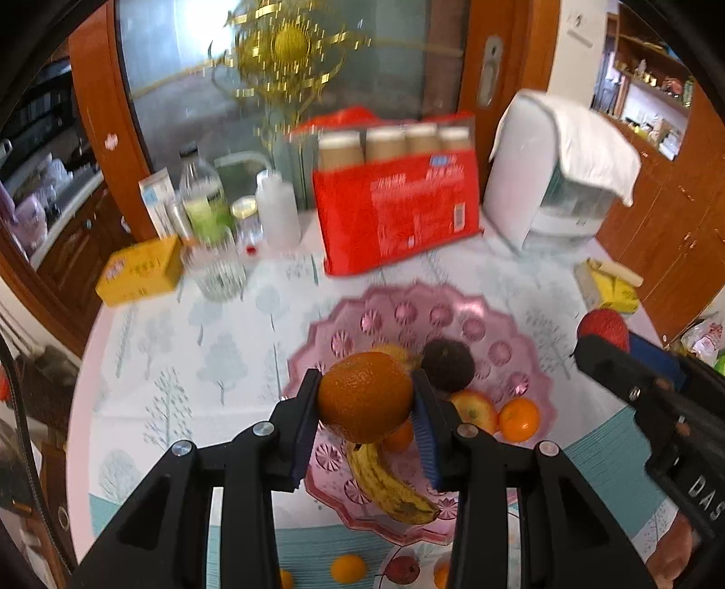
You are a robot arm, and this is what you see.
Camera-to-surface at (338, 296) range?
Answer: 15.5 in
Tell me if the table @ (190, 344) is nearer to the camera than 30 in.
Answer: Yes
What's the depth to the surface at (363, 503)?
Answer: 7.7 in
